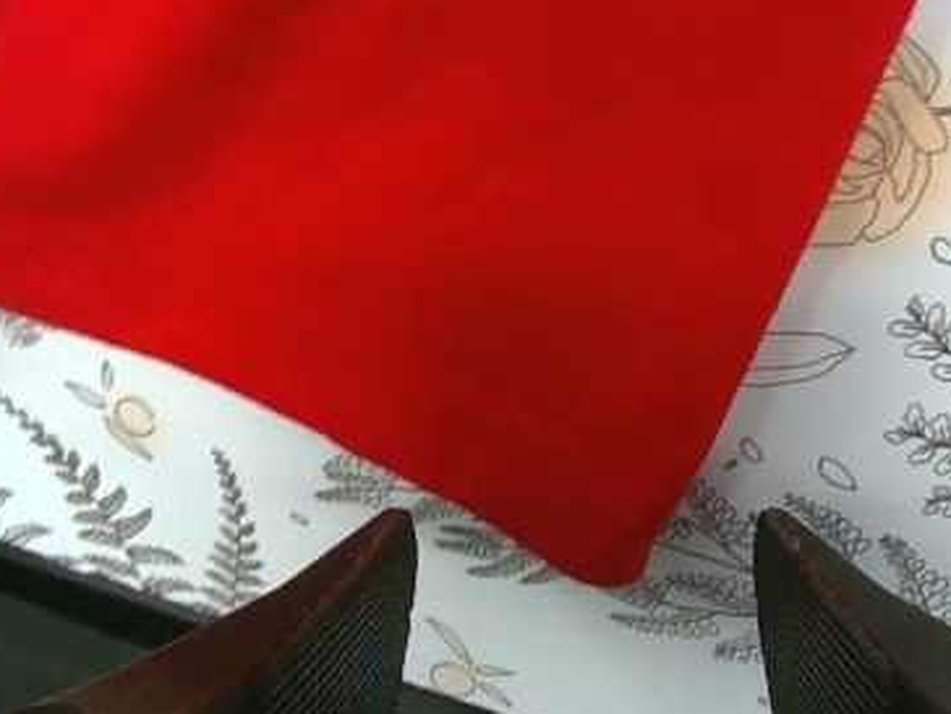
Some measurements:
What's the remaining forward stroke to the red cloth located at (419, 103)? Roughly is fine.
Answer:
4 cm
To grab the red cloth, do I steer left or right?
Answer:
Left
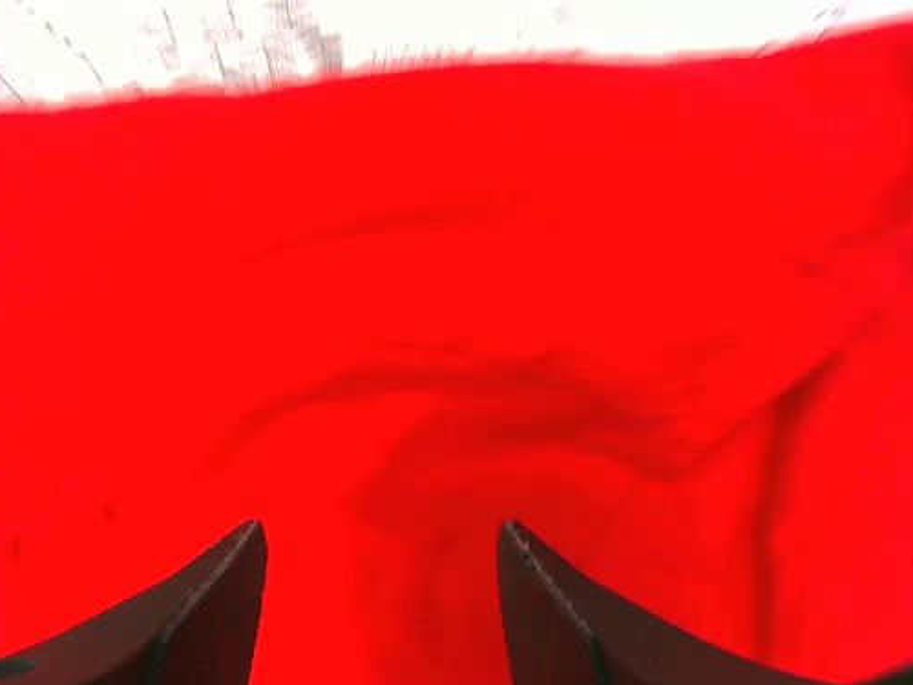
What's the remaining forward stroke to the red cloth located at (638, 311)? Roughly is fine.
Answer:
5 cm
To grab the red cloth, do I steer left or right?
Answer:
Right
